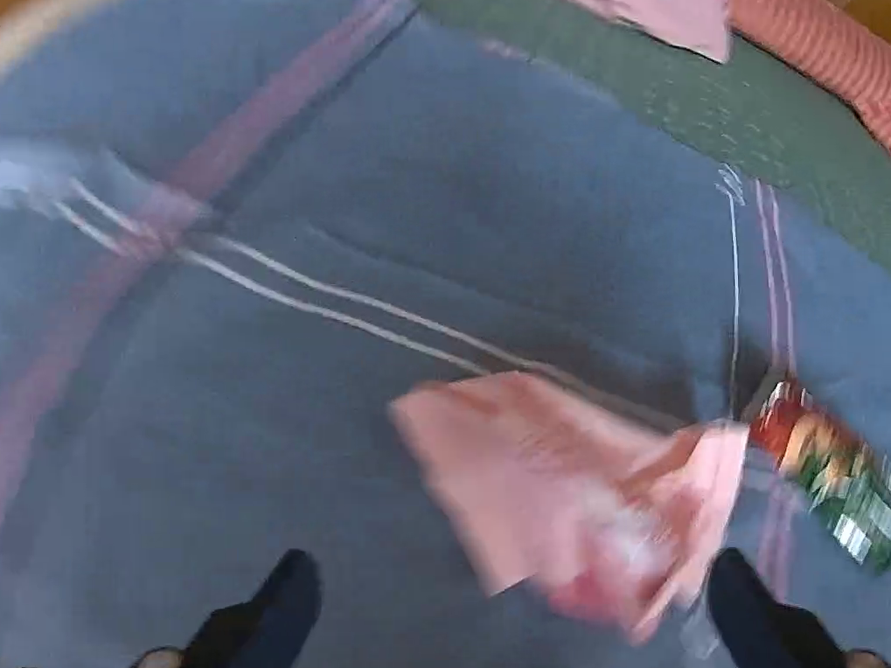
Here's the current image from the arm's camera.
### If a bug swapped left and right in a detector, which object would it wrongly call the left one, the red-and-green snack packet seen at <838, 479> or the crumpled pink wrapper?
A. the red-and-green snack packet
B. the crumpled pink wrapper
A.

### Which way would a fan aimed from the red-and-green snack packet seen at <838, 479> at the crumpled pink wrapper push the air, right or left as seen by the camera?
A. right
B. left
B.

